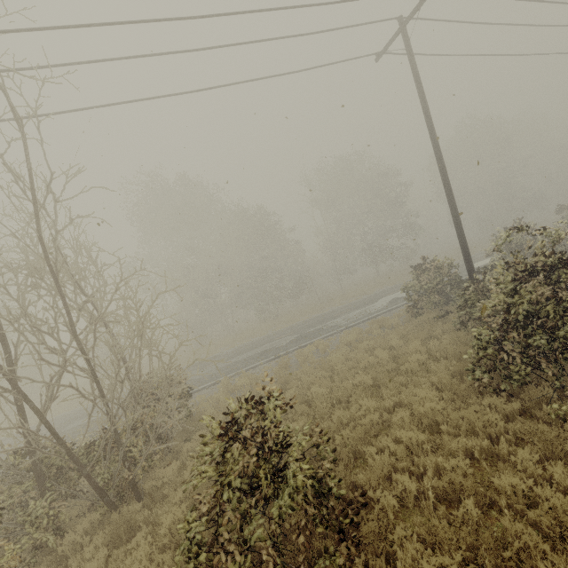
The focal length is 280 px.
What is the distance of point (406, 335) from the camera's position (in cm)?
1284

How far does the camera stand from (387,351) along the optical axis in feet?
37.7

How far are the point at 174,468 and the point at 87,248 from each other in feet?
25.8

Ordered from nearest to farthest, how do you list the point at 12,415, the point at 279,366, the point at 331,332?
the point at 279,366, the point at 331,332, the point at 12,415

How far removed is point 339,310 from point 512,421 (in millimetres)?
17176

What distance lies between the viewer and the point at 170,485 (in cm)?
753

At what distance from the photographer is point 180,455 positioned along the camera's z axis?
9.00 m

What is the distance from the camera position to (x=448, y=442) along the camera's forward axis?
5789 mm

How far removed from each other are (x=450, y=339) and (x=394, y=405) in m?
3.85

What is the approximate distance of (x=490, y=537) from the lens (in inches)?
148

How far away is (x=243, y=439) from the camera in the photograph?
4715mm

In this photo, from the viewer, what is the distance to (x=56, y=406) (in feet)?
75.4

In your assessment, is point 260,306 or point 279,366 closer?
point 279,366

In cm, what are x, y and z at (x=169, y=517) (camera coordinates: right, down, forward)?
(-239, 487, 592)

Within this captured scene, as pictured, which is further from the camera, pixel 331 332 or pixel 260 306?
pixel 260 306

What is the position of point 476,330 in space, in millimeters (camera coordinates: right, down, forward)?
(4739, 1149, 7004)

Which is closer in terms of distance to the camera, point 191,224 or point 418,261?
point 191,224

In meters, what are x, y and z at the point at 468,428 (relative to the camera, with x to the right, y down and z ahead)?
(4.00, 3.13, 6.17)

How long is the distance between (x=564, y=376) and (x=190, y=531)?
888cm

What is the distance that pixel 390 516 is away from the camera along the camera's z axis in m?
4.59

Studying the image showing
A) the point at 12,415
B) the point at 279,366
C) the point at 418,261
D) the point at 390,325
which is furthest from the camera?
the point at 418,261
